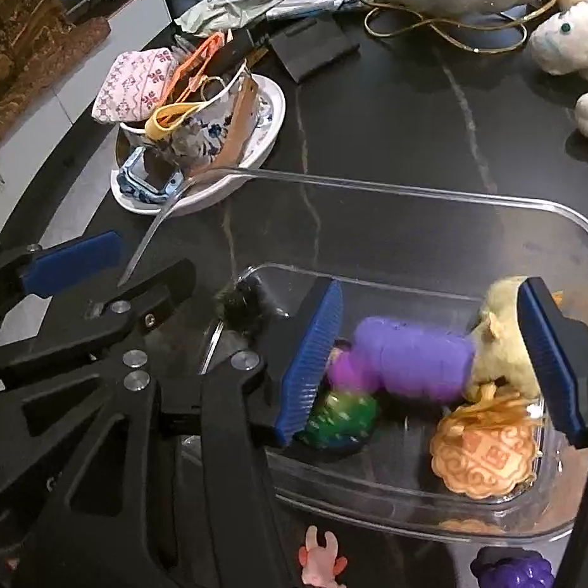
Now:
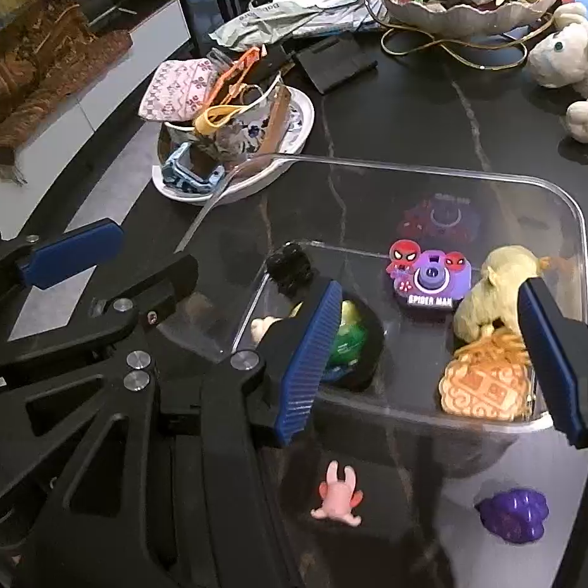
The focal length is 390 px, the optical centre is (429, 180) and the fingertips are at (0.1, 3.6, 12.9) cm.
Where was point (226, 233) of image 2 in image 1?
[191, 250]
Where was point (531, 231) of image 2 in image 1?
[539, 259]
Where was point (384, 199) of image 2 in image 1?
[365, 210]
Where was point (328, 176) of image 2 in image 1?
[299, 186]
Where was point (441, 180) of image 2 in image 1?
[430, 201]
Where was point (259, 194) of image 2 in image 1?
[218, 206]
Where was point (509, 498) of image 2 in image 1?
[510, 574]
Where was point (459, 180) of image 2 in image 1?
[453, 202]
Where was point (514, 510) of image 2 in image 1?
[516, 587]
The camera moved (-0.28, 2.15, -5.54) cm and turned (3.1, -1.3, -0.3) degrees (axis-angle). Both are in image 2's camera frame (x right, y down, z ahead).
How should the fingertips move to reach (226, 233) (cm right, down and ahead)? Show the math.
In image 1: (191, 250)
Lens distortion: too large to triangulate
Depth ≈ 24.6 cm
Right of the camera ≈ -14.3 cm
Down from the camera ≈ 3.8 cm
From the fingertips = (right, down, depth) - fingertips = (-14.3, 3.8, 24.6) - (0.1, 3.6, 12.9) = (-14.4, 0.2, 11.7) cm
Between the fingers? no
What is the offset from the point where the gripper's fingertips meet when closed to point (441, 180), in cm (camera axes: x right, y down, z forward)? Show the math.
In image 1: (430, 201)
Lens distortion: small
With the camera's turn undone = (430, 201) rotated by (-3.1, 1.3, 0.3) degrees = (439, 222)
Shift in y = 222 - 180 = 42 px
Pixels from centre = 222 - 180 = 42 px
Depth = (focal length · move down - pixels from centre · move ahead) / shift = (390 · 2.15 - 42 · (-5.54)) / 42 = (838.5 - (-232.68)) / 42 = 1071.18 / 42 = 25.5 cm
Right of the camera = (x - centre x) · depth / focal length = (441 - 429) · 25.5 / 390 = 0.8 cm
Down from the camera = (y - centre y) · depth / focal length = (180 - 180) · 25.5 / 390 = 0.0 cm
From the fingertips = (right, down, depth) - fingertips = (0.8, 0.0, 25.5) - (0.1, 3.6, 12.9) = (0.7, -3.6, 12.6) cm
Between the fingers? no
